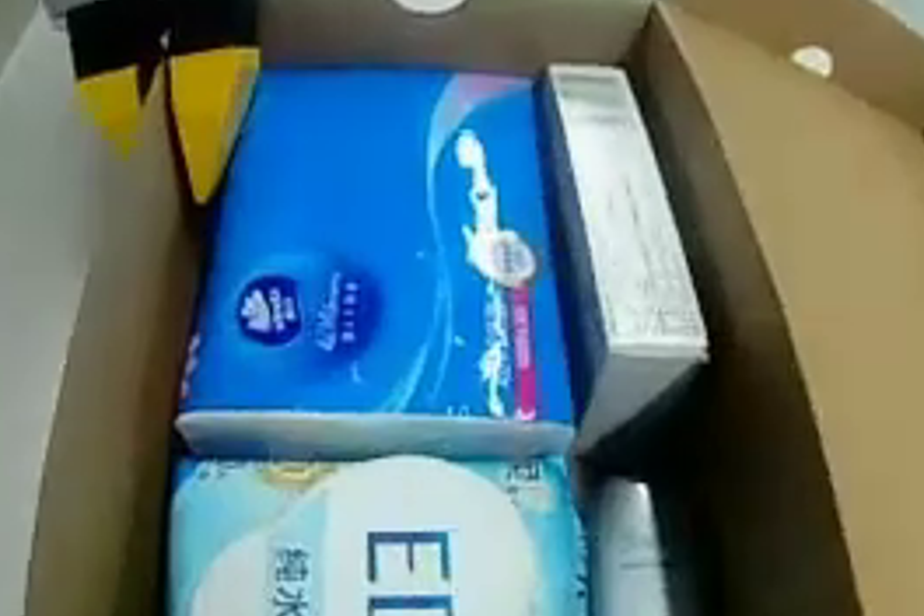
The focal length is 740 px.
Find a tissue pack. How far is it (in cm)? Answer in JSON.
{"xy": [383, 292], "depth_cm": 18.7}
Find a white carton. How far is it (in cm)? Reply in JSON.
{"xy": [631, 302], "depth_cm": 18.7}
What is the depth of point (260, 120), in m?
0.219
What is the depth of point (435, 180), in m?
0.211
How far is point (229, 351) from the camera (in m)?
0.176
